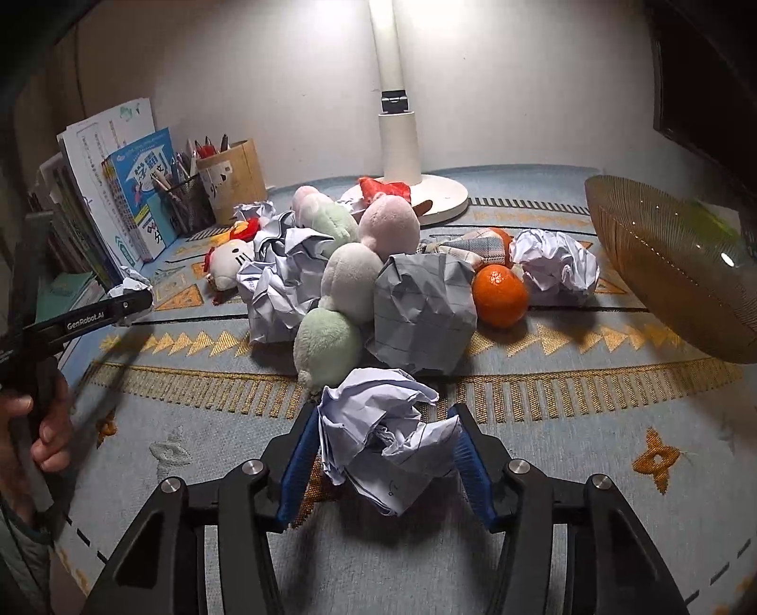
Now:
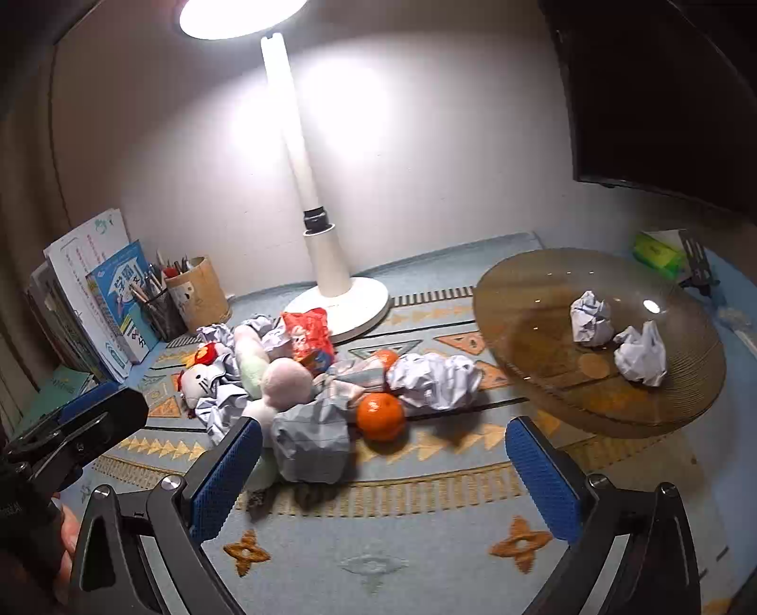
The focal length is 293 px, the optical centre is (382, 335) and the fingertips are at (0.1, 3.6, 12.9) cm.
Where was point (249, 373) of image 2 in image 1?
[331, 221]
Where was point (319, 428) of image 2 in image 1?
[445, 289]
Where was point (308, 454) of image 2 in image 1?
[434, 320]
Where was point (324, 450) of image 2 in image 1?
[454, 317]
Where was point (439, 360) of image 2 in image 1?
[569, 239]
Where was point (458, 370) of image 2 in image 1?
[587, 254]
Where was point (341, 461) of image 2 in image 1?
[465, 341]
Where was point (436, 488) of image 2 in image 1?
[571, 388]
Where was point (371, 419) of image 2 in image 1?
[496, 293]
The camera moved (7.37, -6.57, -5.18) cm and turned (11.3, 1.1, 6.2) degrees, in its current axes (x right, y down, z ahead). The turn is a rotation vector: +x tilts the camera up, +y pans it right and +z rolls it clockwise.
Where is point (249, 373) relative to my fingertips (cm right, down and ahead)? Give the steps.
In image 1: (331, 221)
Lens distortion: too large to triangulate
Estimated depth ≈ 23.4 cm
Right of the camera ≈ -11.5 cm
Down from the camera ≈ 3.4 cm
Offset = (right, down, depth) - fingertips = (-11.5, 3.4, 23.4) - (0.1, 3.6, 12.9) = (-11.6, -0.2, 10.5) cm
Between the fingers? no
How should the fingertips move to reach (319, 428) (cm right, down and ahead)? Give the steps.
In image 1: (445, 289)
Lens distortion: small
With the camera's turn undone = (445, 289) rotated by (-11.3, -1.1, -6.2) degrees = (436, 341)
Disparity in x = 436 - 319 = 117 px
Pixels from centre = 436 - 382 = 54 px
Depth = (focal length · move right - pixels from centre · move ahead) / disparity = (293 · 7.37 - 54 · (-5.18)) / 117 = (2159.41 - (-279.72)) / 117 = 2439.13 / 117 = 20.8 cm
Right of the camera ≈ -4.7 cm
Down from the camera ≈ 7.1 cm
Offset = (right, down, depth) - fingertips = (-4.7, 7.1, 20.8) - (0.1, 3.6, 12.9) = (-4.8, 3.5, 7.9) cm
Between the fingers? no
